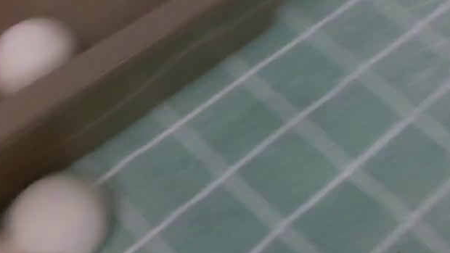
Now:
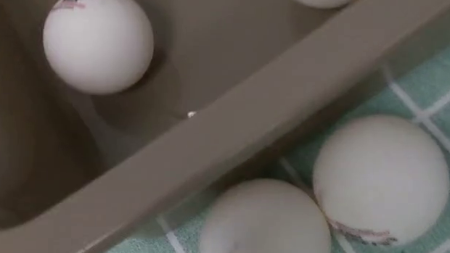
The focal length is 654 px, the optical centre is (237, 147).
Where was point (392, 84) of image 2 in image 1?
[83, 155]
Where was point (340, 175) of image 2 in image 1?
[28, 211]
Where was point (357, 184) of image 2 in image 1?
[40, 216]
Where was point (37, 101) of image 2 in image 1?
out of view
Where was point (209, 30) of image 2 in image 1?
out of view
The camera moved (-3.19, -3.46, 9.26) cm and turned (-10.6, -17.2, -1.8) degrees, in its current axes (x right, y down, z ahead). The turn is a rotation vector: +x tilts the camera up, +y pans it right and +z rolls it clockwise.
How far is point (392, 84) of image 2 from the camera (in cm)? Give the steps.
In image 1: (83, 155)
Lens distortion: small
Corrected for the turn = (83, 155) rotated by (10.6, 17.2, 1.8) degrees = (284, 32)
Shift in x = 284 - 392 = -108 px
Pixels from centre = 284 - 237 = 47 px
Depth = (focal length * move right - pixels from centre * move ahead) / shift = (654 * (-3.19) - 47 * 9.26) / (-108) = (-2086.26 - 435.22) / (-108) = -2521.48 / (-108) = 23.3 cm
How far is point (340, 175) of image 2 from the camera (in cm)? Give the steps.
In image 1: (28, 211)
Lens distortion: small
Corrected for the turn = (28, 211) rotated by (10.6, 17.2, 1.8) degrees = (232, 85)
Shift in x = 232 - 340 = -108 px
Pixels from centre = 232 - 237 = -5 px
Depth = (focal length * move right - pixels from centre * move ahead) / shift = (654 * (-3.19) - (-5) * 9.26) / (-108) = (-2086.26 - (-46.3)) / (-108) = -2039.96 / (-108) = 18.9 cm
